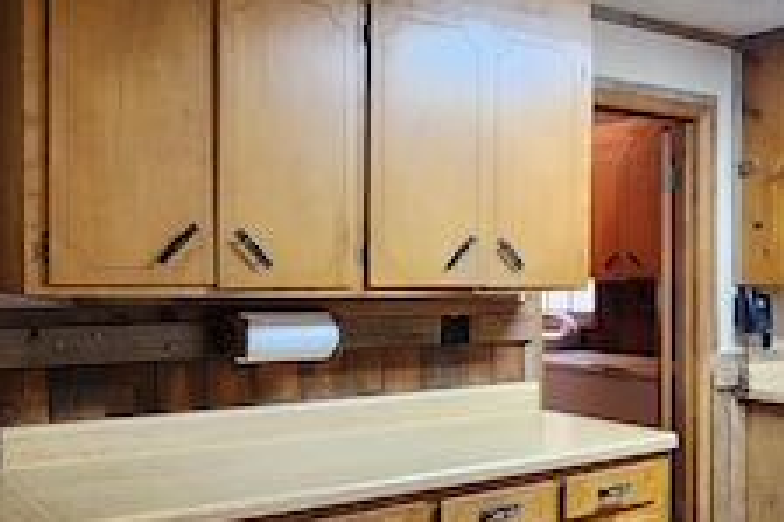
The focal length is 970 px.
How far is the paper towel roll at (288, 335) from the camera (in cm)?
253.7
